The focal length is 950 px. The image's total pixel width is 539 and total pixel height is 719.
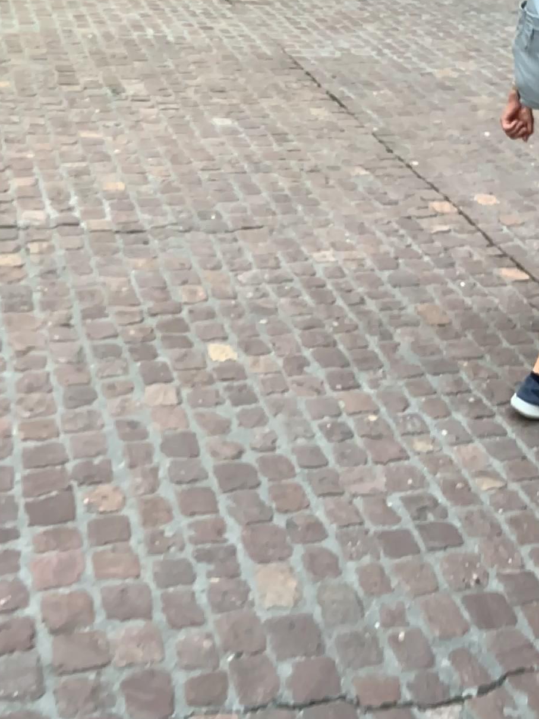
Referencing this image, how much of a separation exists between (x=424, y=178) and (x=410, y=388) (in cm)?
157

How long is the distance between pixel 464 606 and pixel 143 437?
2.84 feet

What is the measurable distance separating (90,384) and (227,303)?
60 centimetres

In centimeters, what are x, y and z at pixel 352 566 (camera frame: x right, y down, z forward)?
(18, 44, 205)

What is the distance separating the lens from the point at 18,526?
6.74 feet

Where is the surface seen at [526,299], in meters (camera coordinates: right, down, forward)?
(0.85, -0.20, 3.14)

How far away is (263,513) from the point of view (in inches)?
85.2

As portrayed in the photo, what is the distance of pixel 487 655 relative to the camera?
6.15ft

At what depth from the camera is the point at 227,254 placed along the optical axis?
3226 millimetres

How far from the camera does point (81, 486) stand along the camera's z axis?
2.18m

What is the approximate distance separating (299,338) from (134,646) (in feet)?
3.98

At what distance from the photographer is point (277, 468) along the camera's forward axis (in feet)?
7.55

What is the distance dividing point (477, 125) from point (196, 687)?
3.49 meters

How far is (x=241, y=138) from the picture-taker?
13.6ft

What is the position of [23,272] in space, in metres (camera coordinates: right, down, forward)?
(-0.78, -0.28, 3.00)

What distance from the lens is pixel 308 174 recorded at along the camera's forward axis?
388 centimetres

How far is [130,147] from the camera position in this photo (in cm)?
397
